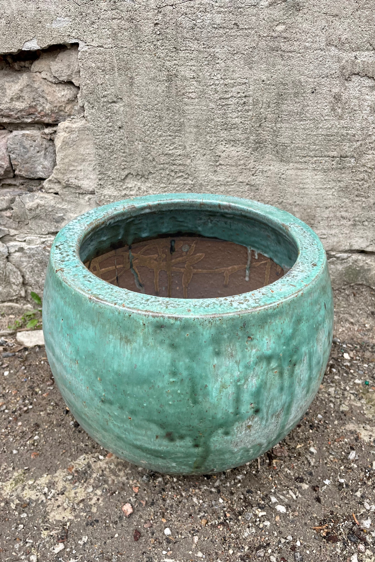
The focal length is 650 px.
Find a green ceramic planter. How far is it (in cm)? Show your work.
Position in the image: (189, 344)
Edges: (45, 338), (330, 338)
Size in pixels = 330 − 45 = 285 px
Actual size ≈ 40.5 cm
Depth = focal length × actual size / size in pixels = 650 × 40.5 / 285 = 92.4 cm
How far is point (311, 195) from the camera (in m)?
1.336
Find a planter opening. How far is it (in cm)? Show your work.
Position in the image: (188, 254)
Edges: (80, 250), (296, 256)
Size in pixels = √((296 − 80)² + (256 − 250)²) = 216 px
Actual size ≈ 39.5 cm
Depth = focal length × actual size / size in pixels = 650 × 39.5 / 216 = 118.9 cm
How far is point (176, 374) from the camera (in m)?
0.881
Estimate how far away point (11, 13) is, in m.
1.209
